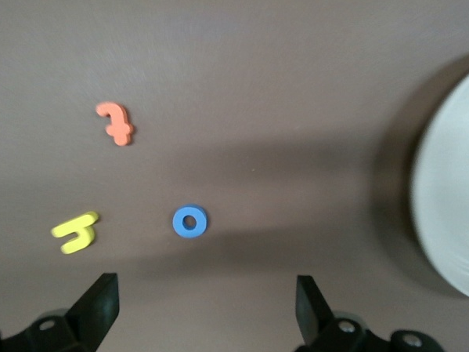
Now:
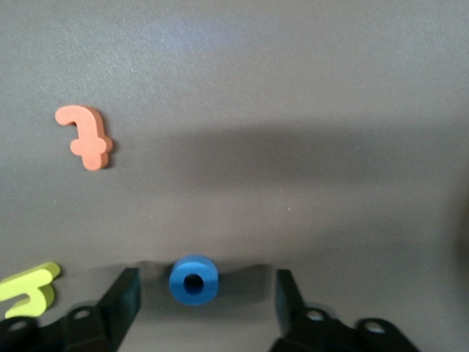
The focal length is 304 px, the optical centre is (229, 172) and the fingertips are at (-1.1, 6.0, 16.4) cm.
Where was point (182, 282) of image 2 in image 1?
[181, 221]
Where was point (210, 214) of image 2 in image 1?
[199, 174]
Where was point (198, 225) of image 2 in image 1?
[192, 182]
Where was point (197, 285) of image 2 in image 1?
[192, 223]
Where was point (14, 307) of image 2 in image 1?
[68, 242]
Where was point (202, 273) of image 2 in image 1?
[195, 215]
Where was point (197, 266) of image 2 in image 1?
[192, 210]
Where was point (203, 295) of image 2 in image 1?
[196, 230]
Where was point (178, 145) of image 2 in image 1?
[176, 128]
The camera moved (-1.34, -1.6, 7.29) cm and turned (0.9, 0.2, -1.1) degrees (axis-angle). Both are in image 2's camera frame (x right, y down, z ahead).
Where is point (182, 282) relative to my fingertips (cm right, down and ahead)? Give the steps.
In image 1: (181, 221)
Lens distortion: small
Without the rotation = (181, 221) rotated by (-0.9, -0.2, 1.1) degrees = (179, 225)
Shift in y = 225 - 282 = -57 px
Pixels from centre = 225 - 172 = 53 px
Depth = (focal length × move down - pixels from centre × move ahead) / shift = (304 × (-1.6) - 53 × 7.29) / (-57) = (-486.4 - 386.37) / (-57) = -872.77 / (-57) = 15.3 cm
Right of the camera = (x - centre x) × depth / focal length = (182 - 229) × 15.3 / 304 = -2.4 cm
Down from the camera = (y - centre y) × depth / focal length = (282 - 172) × 15.3 / 304 = 5.5 cm
From the fingertips = (right, down, depth) - fingertips = (-2.4, 5.5, 15.3) - (-1.1, 6.0, 16.4) = (-1.3, -0.5, -1.1) cm
Would closing now pinch that exact spot? yes
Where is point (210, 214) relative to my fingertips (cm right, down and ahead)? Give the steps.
In image 1: (199, 174)
Lens distortion: small
Without the rotation = (199, 174) rotated by (-0.9, -0.2, 1.1) degrees = (198, 178)
Shift in y = 178 - 214 = -36 px
Pixels from centre = 178 - 172 = 6 px
Depth = (focal length × move down - pixels from centre × move ahead) / shift = (304 × (-1.6) - 6 × 7.29) / (-36) = (-486.4 - 43.74) / (-36) = -530.14 / (-36) = 14.7 cm
Right of the camera = (x - centre x) × depth / focal length = (210 - 229) × 14.7 / 304 = -0.9 cm
Down from the camera = (y - centre y) × depth / focal length = (214 - 172) × 14.7 / 304 = 2.0 cm
From the fingertips = (right, down, depth) - fingertips = (-0.9, 2.0, 14.7) - (-1.1, 6.0, 16.4) = (0.2, -4.0, -1.7) cm
Would closing now pinch that exact spot? no
